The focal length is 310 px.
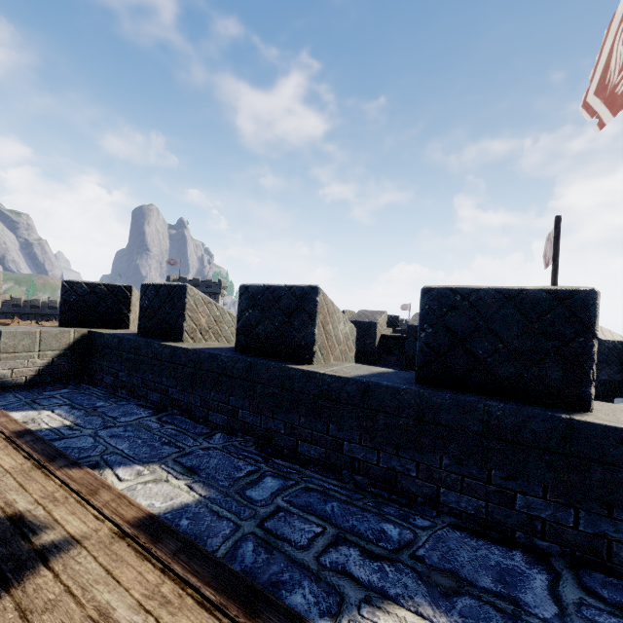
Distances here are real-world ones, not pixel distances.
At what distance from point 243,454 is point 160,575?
5.47 feet

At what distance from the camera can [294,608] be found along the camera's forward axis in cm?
174

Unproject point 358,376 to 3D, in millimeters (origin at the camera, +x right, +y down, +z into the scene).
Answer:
(500, 686, 3299)

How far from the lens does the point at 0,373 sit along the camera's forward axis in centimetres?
522

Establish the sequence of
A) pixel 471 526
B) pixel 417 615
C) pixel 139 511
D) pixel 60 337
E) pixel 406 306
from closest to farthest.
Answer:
1. pixel 417 615
2. pixel 139 511
3. pixel 471 526
4. pixel 60 337
5. pixel 406 306

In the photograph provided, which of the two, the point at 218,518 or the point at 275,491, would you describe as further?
the point at 275,491

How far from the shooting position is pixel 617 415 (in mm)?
2426

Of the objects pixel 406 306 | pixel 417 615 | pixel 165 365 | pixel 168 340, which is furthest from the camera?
pixel 406 306

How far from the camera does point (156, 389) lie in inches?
196

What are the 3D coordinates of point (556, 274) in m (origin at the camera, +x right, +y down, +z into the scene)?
(8.76, -1.34, 11.15)

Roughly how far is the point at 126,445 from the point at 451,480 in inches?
136

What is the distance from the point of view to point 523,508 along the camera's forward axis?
2.40 meters

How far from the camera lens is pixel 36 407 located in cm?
457

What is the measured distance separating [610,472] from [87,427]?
17.3ft

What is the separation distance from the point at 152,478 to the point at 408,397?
8.26 ft

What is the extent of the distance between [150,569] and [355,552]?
134 cm

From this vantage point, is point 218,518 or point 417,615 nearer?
point 417,615

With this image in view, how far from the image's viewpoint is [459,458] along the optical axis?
2639 millimetres

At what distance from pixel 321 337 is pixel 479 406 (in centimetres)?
189

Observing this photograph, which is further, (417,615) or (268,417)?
(268,417)

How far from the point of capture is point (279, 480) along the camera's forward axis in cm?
305

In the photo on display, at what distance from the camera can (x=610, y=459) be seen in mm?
2146

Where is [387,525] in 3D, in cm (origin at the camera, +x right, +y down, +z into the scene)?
(61, 171, 250)
